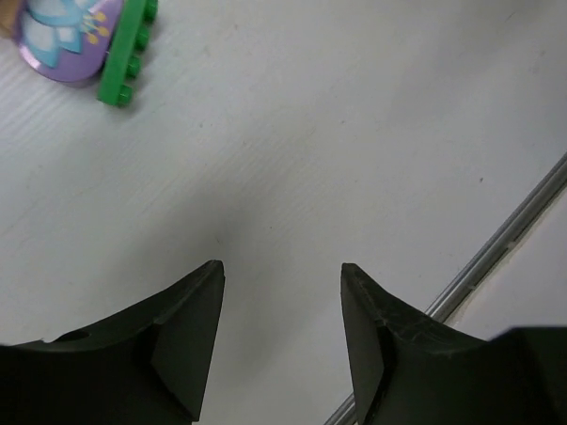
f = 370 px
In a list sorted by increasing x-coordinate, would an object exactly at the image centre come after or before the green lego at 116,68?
After
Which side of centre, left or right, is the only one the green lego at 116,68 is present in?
Left
